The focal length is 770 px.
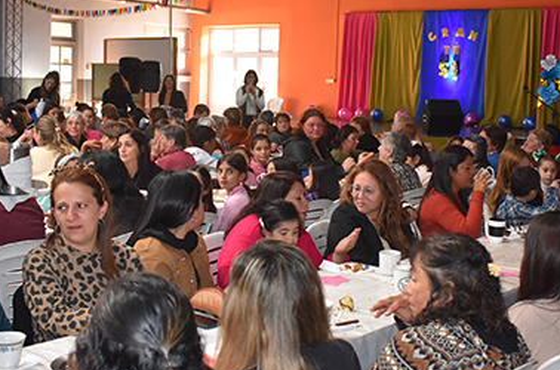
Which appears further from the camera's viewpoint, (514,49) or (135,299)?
(514,49)

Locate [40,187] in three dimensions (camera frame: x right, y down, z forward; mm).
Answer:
(-1757, 16, 5669)

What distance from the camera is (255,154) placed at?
6516mm

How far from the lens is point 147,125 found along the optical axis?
1010 centimetres

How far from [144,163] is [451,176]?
7.18ft

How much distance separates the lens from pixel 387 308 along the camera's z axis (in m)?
2.94

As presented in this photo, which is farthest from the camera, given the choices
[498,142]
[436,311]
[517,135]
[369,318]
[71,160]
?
[517,135]

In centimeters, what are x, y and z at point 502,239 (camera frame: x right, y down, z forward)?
(131, 32, 454)

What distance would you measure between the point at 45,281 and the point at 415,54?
39.8 ft

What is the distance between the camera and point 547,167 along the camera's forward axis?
574cm

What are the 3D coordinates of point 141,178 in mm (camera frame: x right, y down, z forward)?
(-992, -48, 5527)

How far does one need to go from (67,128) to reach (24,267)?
5.20 m

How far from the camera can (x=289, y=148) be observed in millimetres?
6952

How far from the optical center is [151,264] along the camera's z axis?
10.0ft

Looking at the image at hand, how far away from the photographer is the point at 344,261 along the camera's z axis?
398 cm

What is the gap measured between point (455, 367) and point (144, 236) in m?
1.57

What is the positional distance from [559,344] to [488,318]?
1.98ft

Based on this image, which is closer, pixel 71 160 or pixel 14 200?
pixel 14 200

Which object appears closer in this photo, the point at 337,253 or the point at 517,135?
the point at 337,253

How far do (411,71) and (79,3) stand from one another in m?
7.01

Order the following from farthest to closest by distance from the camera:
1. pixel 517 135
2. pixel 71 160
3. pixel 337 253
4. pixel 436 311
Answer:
pixel 517 135 → pixel 71 160 → pixel 337 253 → pixel 436 311

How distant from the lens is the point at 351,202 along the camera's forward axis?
4.14m

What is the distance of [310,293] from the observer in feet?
5.93
